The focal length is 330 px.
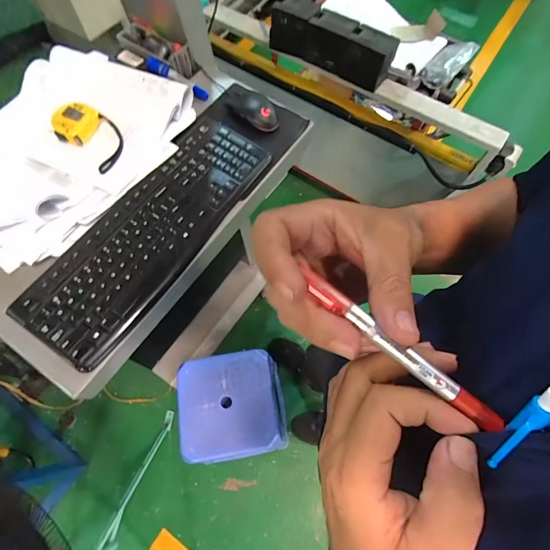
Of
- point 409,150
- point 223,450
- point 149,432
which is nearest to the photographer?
point 223,450

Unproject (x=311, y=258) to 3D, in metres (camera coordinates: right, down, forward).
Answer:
(0.022, -0.010, 0.201)

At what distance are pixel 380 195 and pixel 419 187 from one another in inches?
7.65

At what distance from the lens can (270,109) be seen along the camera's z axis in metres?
0.598

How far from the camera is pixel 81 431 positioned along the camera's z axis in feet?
4.447

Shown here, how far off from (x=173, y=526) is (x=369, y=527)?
1.412 m

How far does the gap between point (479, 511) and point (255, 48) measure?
158.8 cm

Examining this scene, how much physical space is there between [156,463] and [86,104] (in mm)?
1240

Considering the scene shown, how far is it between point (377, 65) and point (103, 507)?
1813 mm

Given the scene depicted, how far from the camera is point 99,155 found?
0.556 m

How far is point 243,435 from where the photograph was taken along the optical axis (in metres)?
0.895

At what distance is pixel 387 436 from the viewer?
16.3 centimetres

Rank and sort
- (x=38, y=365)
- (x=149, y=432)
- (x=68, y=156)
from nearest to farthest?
(x=38, y=365) → (x=68, y=156) → (x=149, y=432)

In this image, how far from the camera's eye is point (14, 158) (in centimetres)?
55.8

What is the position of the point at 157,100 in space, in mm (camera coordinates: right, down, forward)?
(-206, -306, 587)

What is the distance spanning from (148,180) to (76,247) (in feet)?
0.493

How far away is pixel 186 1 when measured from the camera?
666 mm

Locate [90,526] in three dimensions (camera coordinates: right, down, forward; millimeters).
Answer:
(-671, 913, 1218)

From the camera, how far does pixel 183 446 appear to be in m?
0.869

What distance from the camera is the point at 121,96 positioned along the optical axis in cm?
59.3

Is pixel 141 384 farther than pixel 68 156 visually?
Yes

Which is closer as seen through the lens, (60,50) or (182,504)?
(60,50)
